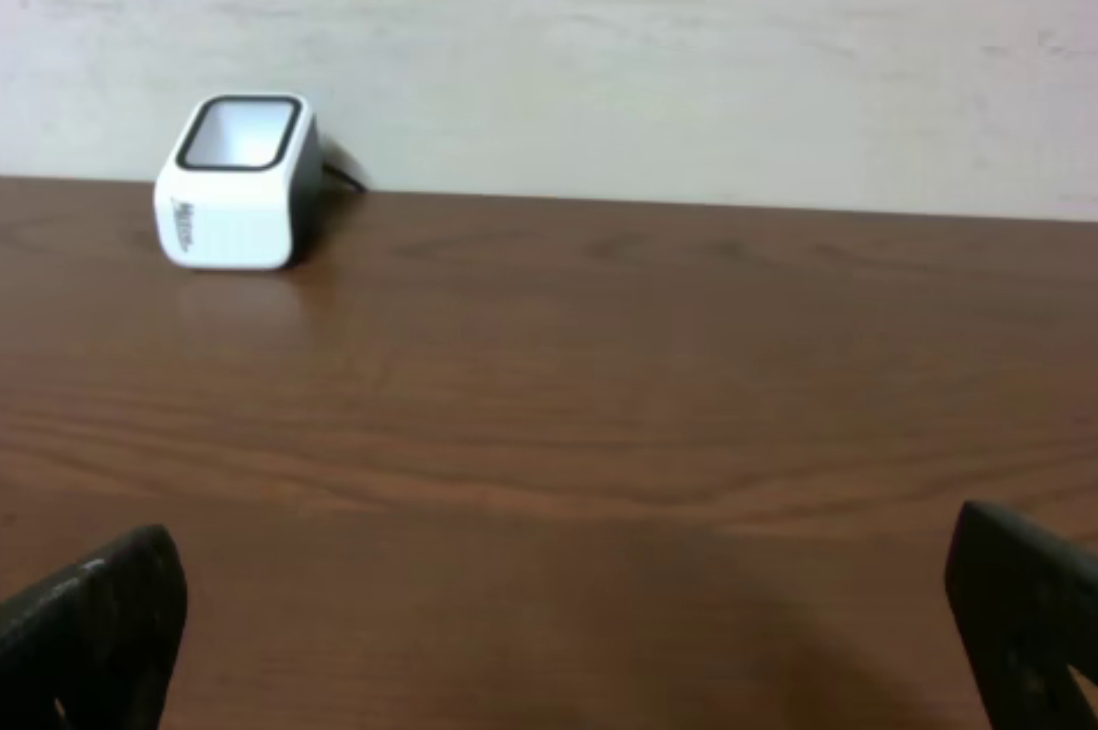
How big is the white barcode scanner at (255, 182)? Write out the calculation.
Actual span: about 10.1 cm
Edges: (158, 182), (317, 182)
Apparent span = 317 - 158 = 159 px
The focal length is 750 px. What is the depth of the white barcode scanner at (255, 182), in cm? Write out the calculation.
Distance = focal length * actual span / apparent span = 750 * 10.1 / 159 = 47.6 cm
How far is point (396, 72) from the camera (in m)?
0.571
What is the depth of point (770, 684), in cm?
25.6
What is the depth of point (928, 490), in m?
0.336
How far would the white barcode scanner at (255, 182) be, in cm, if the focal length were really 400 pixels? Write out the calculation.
Distance = focal length * actual span / apparent span = 400 * 10.1 / 159 = 25.4 cm
